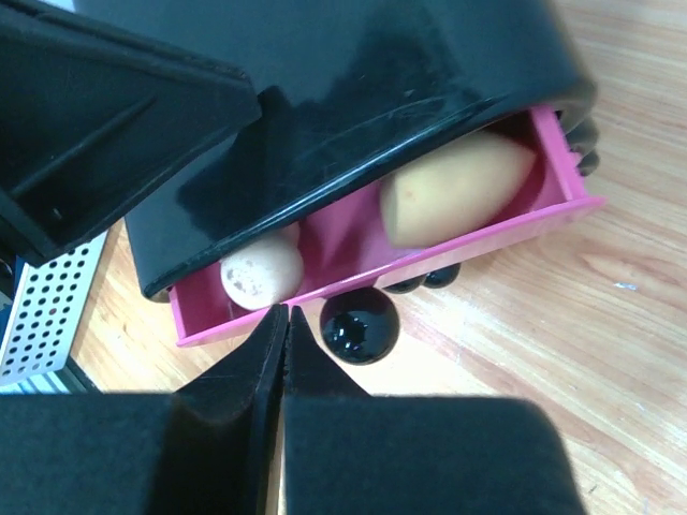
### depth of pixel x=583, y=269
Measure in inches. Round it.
11 inches

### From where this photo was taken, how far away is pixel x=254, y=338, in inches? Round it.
4 inches

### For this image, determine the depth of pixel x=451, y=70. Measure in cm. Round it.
13 centimeters

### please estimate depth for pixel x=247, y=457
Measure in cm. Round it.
5 centimeters

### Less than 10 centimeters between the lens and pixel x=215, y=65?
no

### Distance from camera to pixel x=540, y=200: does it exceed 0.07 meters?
yes

